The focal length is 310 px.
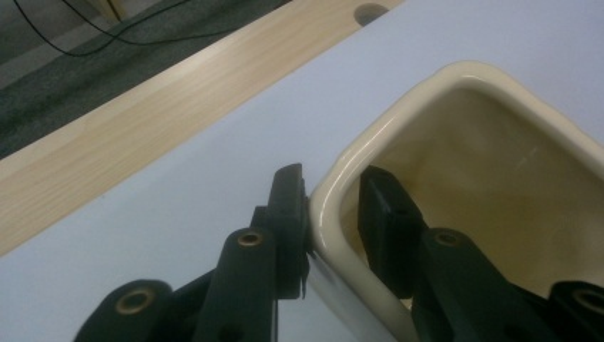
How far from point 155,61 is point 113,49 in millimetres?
175

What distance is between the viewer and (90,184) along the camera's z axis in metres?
0.27

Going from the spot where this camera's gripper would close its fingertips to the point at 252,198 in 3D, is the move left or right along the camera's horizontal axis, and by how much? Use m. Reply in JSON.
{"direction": "left", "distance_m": 0.049}

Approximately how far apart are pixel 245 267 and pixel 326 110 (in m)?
0.24

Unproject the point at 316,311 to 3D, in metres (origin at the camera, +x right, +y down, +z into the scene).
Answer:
(0.010, 0.098, 0.215)

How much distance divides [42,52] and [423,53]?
138.7 centimetres

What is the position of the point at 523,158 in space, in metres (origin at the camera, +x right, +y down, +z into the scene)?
(0.064, -0.004, 0.089)

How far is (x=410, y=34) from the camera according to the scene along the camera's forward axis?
0.34m

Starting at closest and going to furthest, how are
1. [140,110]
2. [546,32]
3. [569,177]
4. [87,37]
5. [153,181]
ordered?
[569,177] < [153,181] < [140,110] < [546,32] < [87,37]

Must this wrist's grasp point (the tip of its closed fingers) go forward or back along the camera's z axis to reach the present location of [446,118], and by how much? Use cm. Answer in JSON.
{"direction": "back", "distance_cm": 1.8}

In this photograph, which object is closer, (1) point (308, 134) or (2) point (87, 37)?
(1) point (308, 134)

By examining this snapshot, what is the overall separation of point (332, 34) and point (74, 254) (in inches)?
13.04

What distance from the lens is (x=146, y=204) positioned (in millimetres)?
241

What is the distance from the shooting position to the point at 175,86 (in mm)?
318

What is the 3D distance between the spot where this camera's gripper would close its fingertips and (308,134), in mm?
168

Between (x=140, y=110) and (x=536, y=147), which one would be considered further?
(x=140, y=110)

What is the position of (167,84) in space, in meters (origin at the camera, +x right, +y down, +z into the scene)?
(-0.139, -0.089, 0.318)

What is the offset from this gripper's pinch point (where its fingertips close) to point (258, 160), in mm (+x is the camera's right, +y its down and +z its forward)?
(-47, -17, 150)

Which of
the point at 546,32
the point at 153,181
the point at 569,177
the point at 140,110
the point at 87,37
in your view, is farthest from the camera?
the point at 87,37

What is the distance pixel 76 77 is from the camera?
1.10m

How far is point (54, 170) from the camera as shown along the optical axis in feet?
0.89

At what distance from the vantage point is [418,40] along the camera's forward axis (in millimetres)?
337

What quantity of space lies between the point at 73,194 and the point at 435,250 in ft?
0.98

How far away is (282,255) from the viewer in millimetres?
73

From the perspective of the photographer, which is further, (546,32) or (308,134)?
(546,32)

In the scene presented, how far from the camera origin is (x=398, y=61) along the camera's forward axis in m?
0.32

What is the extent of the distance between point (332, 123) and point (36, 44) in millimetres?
1396
